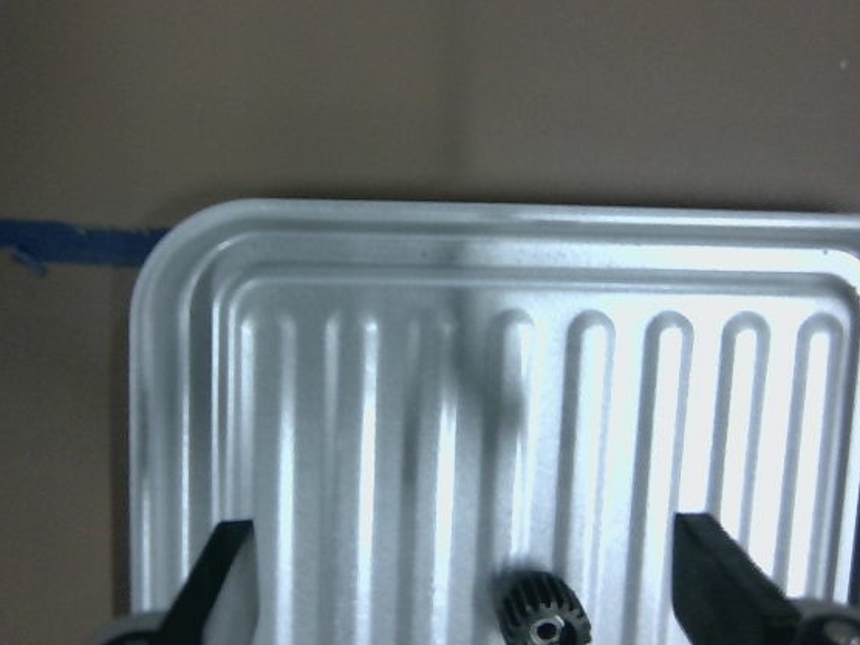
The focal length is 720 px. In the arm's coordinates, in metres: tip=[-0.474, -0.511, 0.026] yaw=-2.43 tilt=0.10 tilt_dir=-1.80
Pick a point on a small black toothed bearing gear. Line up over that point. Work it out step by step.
Small black toothed bearing gear: at (539, 610)
Where the gripper would land: (444, 495)
Error right in the picture ≈ 0.022 m
Error up in the picture ≈ -0.027 m
Picture right, in the arm's axes = (cos(yaw), sin(yaw)) = (cos(-2.43), sin(-2.43)) = (-0.757, -0.653)
Picture up, in the arm's axes = (-sin(yaw), cos(yaw)) = (0.653, -0.757)
Move = error right × picture right + error up × picture up = 0.022 × (-0.757, -0.653) + (-0.027) × (0.653, -0.757) = (-0.034, 0.006) m
Target = tip + move = (-0.474, -0.511) + (-0.034, 0.006) = (-0.508, -0.505) m
Length of the move = √((-0.034)² + 0.006²) = 0.035 m
Lined up before the move (within 0.02 m)? 0.035 ≥ 0.02, so no
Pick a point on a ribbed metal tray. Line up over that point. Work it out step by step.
Ribbed metal tray: at (440, 396)
Where the gripper would land: (444, 495)
Error right in the picture ≈ 0.000 m
Error up in the picture ≈ 0.025 m
Picture right, in the arm's axes = (cos(yaw), sin(yaw)) = (cos(-2.43), sin(-2.43)) = (-0.757, -0.653)
Picture up, in the arm's axes = (-sin(yaw), cos(yaw)) = (0.653, -0.757)
Move = error right × picture right + error up × picture up = 0.000 × (-0.757, -0.653) + 0.025 × (0.653, -0.757) = (0.016, -0.019) m
Target = tip + move = (-0.474, -0.511) + (0.016, -0.019) = (-0.458, -0.530) m
Length of the move = √(0.016² + (-0.019)²) = 0.025 m
Lined up before the move (within 0.02 m)? 0.025 ≥ 0.02, so no
